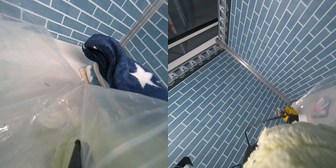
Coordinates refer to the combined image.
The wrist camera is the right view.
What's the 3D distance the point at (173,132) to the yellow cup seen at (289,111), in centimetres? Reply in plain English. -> The distance from the point at (173,132) to the yellow cup seen at (289,111) is 71.4 centimetres.
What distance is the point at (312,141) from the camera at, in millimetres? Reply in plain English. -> In camera coordinates, the point at (312,141) has a depth of 60 millimetres.
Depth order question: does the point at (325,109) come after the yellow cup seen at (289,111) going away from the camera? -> no
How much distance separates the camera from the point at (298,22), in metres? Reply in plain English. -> Relative to the camera, the point at (298,22) sits at a depth of 0.473 metres.
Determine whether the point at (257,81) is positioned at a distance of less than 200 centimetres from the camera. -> yes
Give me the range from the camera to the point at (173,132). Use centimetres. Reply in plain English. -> The z-distance from the camera to the point at (173,132) is 62.3 centimetres.
